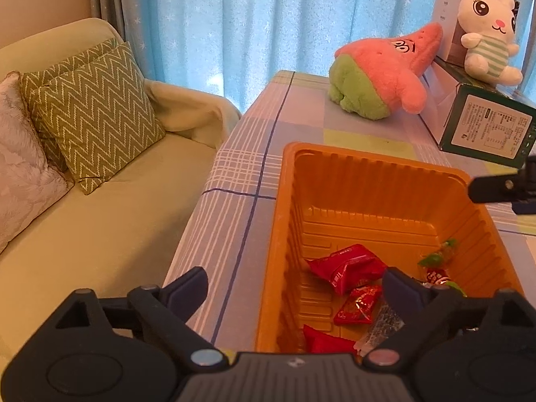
Question: teleop here, will the red candy at (354,266) fit between the pads at 60 mm open? Answer yes or no.
Answer: Yes

Question: For this photo, is the dark green box at (471,118) or the orange tray at (338,198) closer to the camera?
Answer: The orange tray

Question: How far away from the viewer does the red-wrapped candy at (358,306) sit?
Answer: Roughly 228 mm

